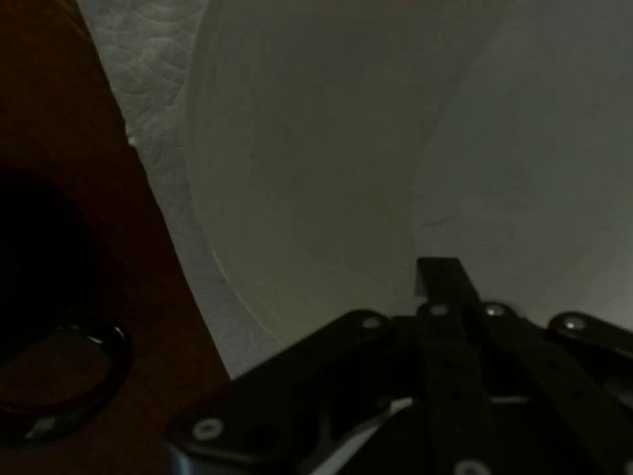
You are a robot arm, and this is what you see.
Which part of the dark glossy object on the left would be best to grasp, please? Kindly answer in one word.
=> Handle
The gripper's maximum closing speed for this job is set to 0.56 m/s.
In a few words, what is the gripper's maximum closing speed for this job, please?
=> 0.56 m/s
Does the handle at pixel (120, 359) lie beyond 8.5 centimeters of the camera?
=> yep
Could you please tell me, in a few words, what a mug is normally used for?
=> Holding hot drinks
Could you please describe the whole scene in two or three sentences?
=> A black gripper reaches in from the bottom of a dimly lit view, over a large pale round dish resting on a textured white sheet that looks like a paper towel. The sheet lies on a reddish-brown surface, and a dark, glossy object with a looped handle, probably a mug, sits at the left.
